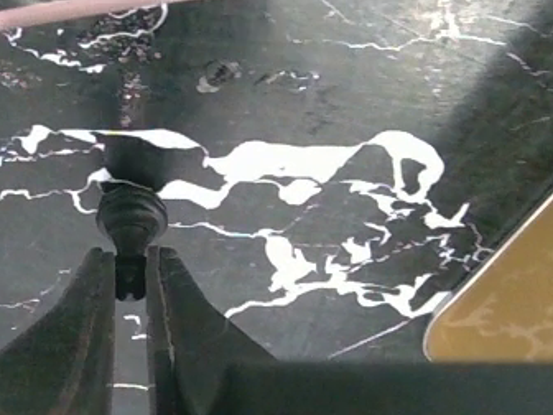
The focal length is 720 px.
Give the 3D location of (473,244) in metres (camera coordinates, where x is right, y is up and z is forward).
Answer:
(0.046, -0.009, 0.183)

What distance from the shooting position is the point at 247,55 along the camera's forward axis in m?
0.138

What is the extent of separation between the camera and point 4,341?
0.088m

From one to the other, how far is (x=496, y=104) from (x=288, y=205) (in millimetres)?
48

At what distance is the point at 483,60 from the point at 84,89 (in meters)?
0.078

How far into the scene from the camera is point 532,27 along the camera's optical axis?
143 millimetres

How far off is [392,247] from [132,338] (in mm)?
72

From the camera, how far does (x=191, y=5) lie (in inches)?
5.09

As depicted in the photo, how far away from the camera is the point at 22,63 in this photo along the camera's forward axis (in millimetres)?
131

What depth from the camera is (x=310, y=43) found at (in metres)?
0.138

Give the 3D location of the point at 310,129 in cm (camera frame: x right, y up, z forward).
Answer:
(0.6, 1.6, 15.2)

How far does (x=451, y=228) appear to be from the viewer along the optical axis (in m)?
0.178

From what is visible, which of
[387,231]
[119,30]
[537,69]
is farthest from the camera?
[387,231]

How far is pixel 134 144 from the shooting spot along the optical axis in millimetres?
148

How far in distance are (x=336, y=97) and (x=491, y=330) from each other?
0.231ft

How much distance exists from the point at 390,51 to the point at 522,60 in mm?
26

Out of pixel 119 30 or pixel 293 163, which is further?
pixel 293 163

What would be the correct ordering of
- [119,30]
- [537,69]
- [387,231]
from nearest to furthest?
[119,30], [537,69], [387,231]

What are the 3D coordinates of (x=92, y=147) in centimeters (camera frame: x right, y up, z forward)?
(-3.9, 1.3, 14.7)

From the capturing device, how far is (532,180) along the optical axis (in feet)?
0.560

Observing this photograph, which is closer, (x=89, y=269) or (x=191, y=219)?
(x=89, y=269)

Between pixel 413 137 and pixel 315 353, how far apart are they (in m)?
0.075

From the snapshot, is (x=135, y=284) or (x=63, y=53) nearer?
(x=63, y=53)
